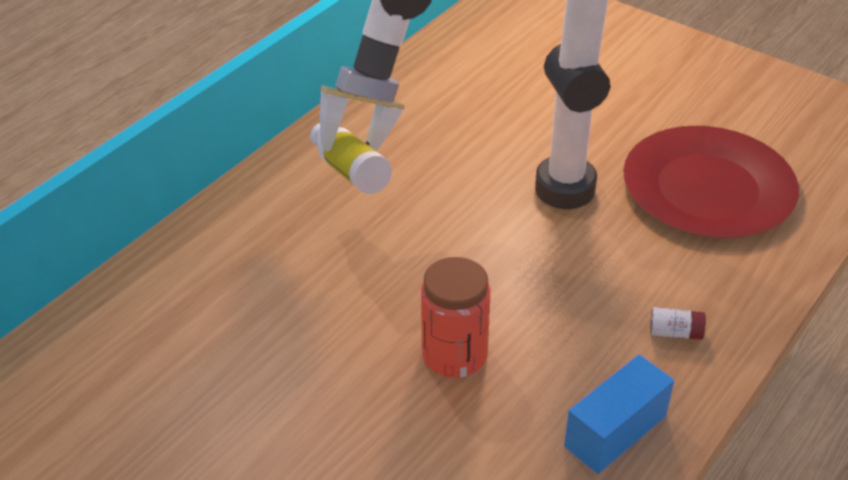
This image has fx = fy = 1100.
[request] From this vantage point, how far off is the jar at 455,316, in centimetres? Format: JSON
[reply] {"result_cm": 119}
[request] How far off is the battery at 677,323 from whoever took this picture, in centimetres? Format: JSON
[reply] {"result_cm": 129}
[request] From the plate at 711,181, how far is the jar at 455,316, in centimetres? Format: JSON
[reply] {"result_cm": 51}
